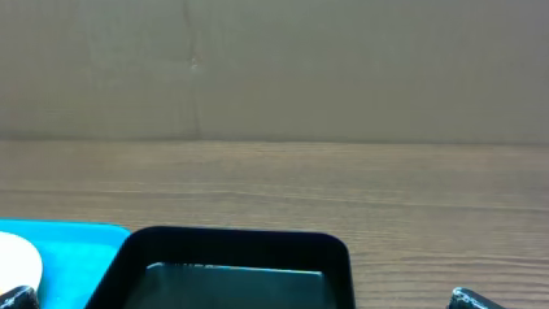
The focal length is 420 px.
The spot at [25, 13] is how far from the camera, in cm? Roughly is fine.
About 58 cm.
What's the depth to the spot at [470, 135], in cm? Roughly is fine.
About 63 cm.
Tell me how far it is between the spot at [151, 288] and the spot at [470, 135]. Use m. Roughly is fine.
About 0.49 m.
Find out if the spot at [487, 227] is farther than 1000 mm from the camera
No.
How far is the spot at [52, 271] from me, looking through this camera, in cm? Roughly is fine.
About 37 cm.
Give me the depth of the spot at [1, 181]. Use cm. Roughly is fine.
About 53 cm.
